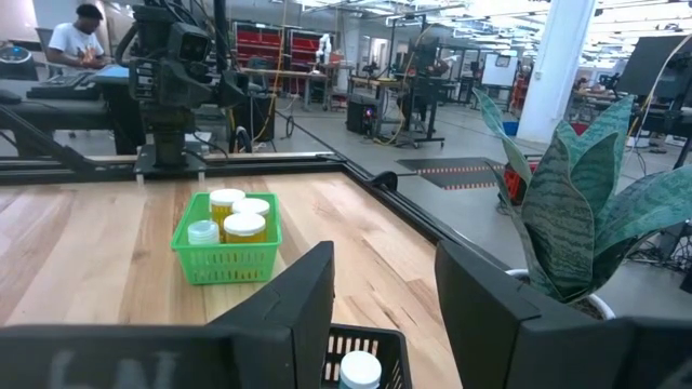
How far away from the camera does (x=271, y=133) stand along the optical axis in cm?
334.3

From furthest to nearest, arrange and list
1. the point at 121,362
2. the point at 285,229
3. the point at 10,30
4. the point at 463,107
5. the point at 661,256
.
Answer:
the point at 463,107 → the point at 10,30 → the point at 661,256 → the point at 285,229 → the point at 121,362

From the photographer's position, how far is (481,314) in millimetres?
75

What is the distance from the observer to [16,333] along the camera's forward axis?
3.6 centimetres

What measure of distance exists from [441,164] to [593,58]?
7.824 feet

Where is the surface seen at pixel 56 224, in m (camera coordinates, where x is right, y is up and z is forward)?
(-0.404, -0.036, 0.475)

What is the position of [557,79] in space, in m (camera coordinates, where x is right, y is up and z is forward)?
(2.309, 1.328, 3.872)

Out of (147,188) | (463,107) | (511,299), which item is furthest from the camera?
(463,107)

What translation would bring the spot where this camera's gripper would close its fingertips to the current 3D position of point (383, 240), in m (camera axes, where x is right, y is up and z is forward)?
(0.038, -0.045, 0.418)

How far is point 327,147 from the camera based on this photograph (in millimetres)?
3287

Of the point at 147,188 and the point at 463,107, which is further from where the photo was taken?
the point at 463,107

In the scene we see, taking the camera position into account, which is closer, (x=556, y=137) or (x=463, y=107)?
(x=556, y=137)

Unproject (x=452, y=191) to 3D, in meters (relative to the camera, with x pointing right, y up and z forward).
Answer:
(0.848, 0.052, 2.911)

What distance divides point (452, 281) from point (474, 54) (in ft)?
16.696

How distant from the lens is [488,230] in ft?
7.470

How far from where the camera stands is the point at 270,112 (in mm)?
3274

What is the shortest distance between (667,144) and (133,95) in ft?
14.561

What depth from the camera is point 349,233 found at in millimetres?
540

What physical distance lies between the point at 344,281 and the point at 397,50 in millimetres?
4482

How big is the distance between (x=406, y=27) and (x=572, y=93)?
2.144 meters

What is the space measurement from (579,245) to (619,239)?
34 millimetres

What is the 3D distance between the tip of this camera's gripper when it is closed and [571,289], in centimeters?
25.9

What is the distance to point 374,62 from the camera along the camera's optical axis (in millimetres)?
4299

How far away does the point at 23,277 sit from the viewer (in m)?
0.370

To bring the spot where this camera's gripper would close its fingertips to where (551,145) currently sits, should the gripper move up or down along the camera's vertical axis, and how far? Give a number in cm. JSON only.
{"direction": "up", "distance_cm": 6.1}

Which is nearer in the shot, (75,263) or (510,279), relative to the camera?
(510,279)

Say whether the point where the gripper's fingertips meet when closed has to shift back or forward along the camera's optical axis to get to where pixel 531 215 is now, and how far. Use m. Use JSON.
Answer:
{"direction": "forward", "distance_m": 0.193}
